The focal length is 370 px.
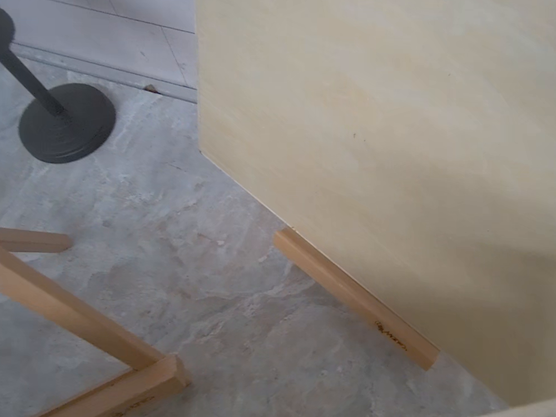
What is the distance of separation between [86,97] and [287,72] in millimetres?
386

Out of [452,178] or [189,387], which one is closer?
[452,178]

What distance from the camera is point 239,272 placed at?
0.446m

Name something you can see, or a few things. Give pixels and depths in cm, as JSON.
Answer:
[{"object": "low wooden ledge", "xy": [352, 297], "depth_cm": 34.2}]

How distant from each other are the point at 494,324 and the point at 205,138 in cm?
34.3

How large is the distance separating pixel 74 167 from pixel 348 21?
438 mm

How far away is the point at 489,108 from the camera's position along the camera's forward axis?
204mm

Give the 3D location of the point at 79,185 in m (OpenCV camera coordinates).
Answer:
(-0.242, -0.023, 0.548)

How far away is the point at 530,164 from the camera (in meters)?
0.197

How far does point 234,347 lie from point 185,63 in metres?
0.374

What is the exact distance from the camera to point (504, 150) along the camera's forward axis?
206 mm

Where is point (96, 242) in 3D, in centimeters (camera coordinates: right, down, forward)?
(-20.7, 4.0, 50.3)

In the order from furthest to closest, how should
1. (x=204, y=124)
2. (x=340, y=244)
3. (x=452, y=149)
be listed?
(x=204, y=124) > (x=340, y=244) > (x=452, y=149)

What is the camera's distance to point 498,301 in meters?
0.245

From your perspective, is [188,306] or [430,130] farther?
[188,306]

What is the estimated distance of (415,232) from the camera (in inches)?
10.91

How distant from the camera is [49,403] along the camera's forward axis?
423 millimetres

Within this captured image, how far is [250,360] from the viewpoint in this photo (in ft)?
1.303
